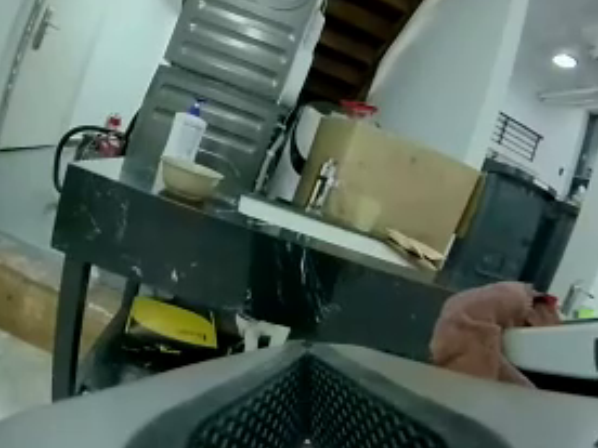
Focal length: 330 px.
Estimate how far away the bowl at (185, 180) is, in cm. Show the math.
Physical span ≈ 9.3 cm
Opposite edges: (161, 171), (213, 188)
Span in pixels = √((213 − 161)² + (188 − 171)²) = 55 px
Distance = focal length × physical span ÷ span in pixels = 330 × 9.3 ÷ 55 = 55.8 cm
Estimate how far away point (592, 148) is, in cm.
480.4
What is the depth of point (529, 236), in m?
1.60
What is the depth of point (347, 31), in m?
2.50
